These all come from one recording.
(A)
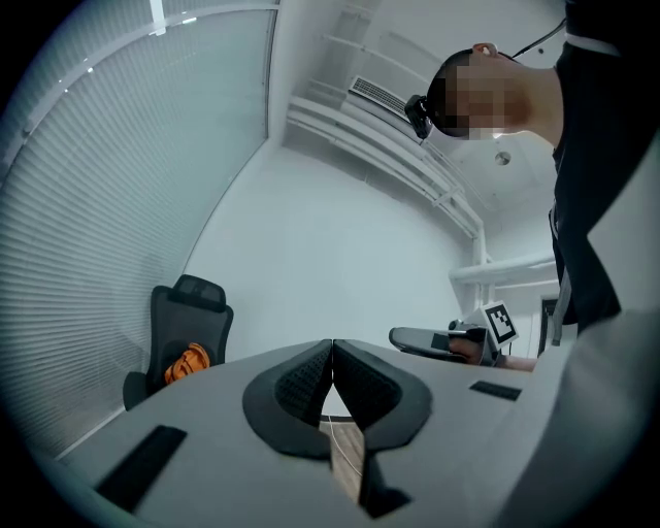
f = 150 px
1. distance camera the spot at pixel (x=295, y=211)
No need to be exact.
Somewhere near 5 ft.
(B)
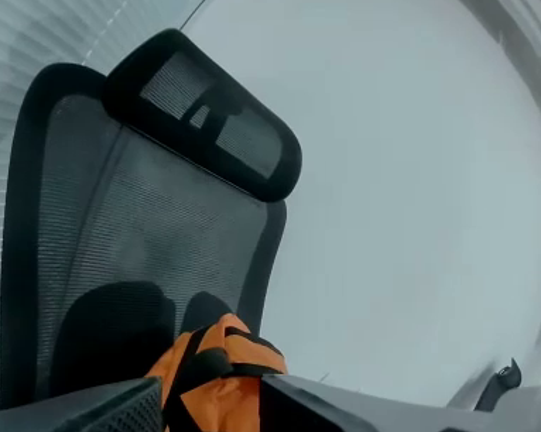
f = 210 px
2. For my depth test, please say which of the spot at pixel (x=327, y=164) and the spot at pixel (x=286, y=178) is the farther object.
That would be the spot at pixel (x=327, y=164).
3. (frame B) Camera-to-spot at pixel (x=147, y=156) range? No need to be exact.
Looks like 1 ft.
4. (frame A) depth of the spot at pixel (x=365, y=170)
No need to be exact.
The depth is 6 ft.
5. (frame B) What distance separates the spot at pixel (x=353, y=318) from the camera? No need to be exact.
Its depth is about 2 ft.
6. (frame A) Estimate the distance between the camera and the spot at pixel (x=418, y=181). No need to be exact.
The camera is 5 ft from the spot at pixel (x=418, y=181).
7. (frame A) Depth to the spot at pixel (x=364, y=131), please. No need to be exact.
Around 4 ft.
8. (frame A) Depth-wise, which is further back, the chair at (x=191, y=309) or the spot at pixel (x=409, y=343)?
The chair at (x=191, y=309) is further away.
